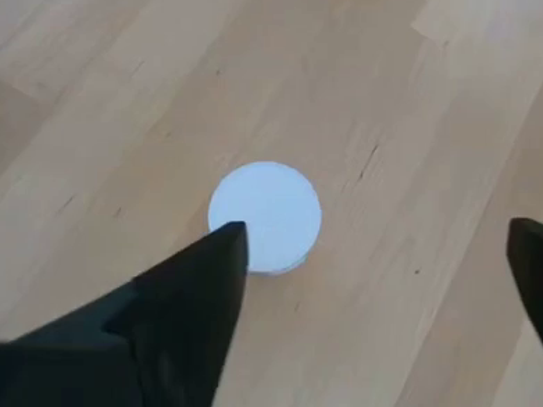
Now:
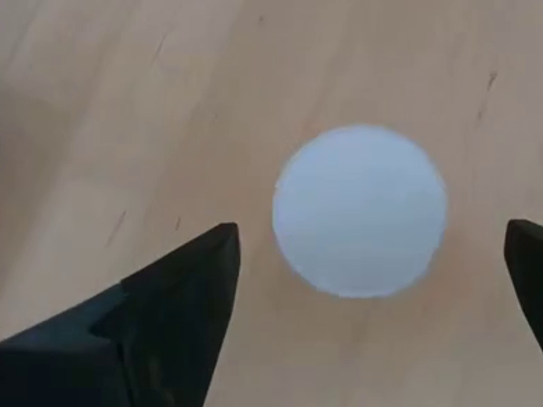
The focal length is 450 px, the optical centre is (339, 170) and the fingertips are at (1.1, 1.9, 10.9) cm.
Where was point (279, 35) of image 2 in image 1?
[231, 83]
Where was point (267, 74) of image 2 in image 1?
[215, 110]
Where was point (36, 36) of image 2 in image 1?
[25, 41]
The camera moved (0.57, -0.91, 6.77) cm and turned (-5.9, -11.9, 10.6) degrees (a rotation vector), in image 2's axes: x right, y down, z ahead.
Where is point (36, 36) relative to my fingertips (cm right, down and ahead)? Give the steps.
Same point in image 1: (25, 41)
Lens distortion: small
With the camera's turn undone = (25, 41) rotated by (5.9, 11.9, -10.6) degrees = (122, 55)
Disparity in x = 122 - 36 = 86 px
Pixels from centre = 122 - 339 = -217 px
Depth = (focal length × move right - pixels from centre × move ahead) / disparity = (450 × 0.57 - (-217) × 6.77) / 86 = (256.5 - (-1469.09)) / 86 = 1725.59 / 86 = 20.1 cm
Right of the camera ≈ -13.7 cm
Down from the camera ≈ -6.0 cm
From the fingertips = (right, down, depth) - fingertips = (-13.7, -6.0, 20.1) - (1.1, 1.9, 10.9) = (-14.8, -7.9, 9.2) cm
Is that point where the fingertips would close? no
